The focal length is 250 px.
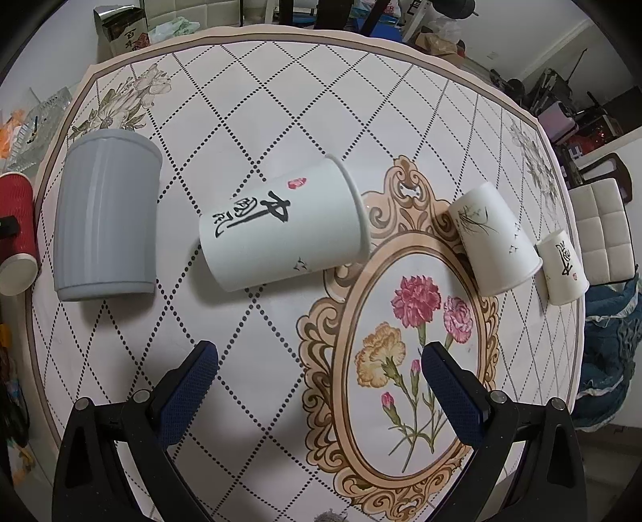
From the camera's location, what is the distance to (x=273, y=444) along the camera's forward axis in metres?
0.16

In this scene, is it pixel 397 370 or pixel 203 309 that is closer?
pixel 203 309

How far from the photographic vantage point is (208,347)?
10.4cm

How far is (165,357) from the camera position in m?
0.16

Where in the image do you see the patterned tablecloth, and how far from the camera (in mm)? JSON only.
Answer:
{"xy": [249, 361], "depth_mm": 168}

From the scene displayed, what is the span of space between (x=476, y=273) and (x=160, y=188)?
0.28 metres

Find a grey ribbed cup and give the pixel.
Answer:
(106, 217)

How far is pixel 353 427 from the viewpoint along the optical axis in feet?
0.58

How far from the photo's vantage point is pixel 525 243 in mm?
154

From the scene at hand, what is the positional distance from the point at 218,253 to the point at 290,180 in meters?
0.06

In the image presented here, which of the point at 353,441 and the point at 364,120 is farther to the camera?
the point at 364,120

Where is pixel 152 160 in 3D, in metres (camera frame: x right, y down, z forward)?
(-0.113, -0.077, 0.127)

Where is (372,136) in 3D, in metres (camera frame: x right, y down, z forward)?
(0.051, -0.131, 0.208)

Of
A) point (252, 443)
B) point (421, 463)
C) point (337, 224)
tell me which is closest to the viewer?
point (337, 224)

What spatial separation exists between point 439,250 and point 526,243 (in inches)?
3.32

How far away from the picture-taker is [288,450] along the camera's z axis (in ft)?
0.54

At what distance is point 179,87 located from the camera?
0.581ft

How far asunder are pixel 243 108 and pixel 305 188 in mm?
144

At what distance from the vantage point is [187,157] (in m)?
0.17
